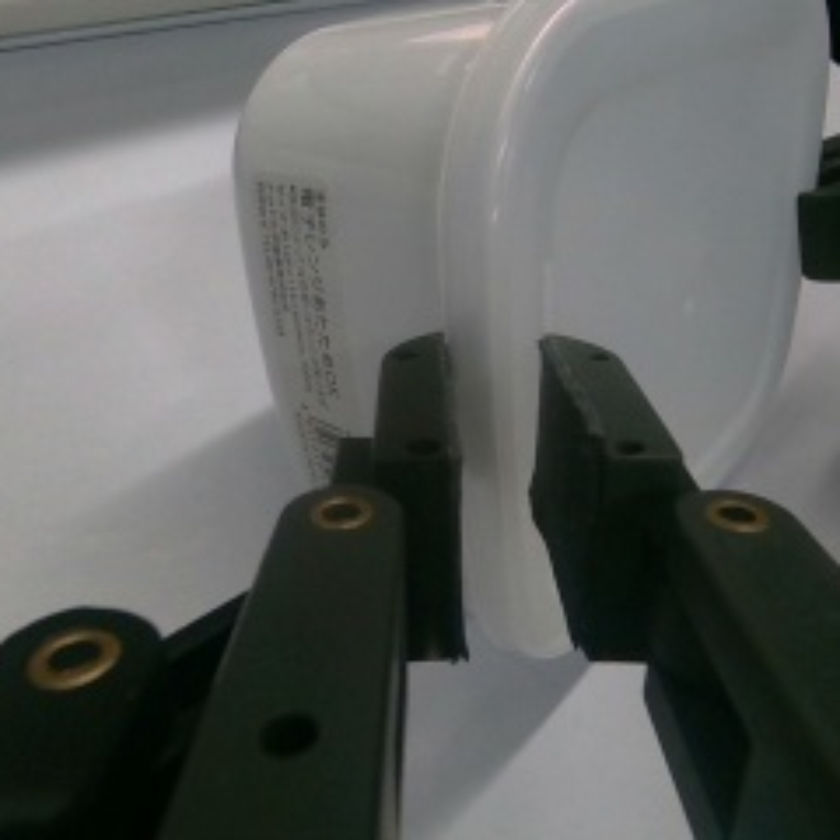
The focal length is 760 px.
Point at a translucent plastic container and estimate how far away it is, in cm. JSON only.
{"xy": [523, 166], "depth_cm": 10.3}
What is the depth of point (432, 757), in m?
0.159
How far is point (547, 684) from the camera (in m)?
0.177
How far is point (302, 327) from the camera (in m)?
0.155
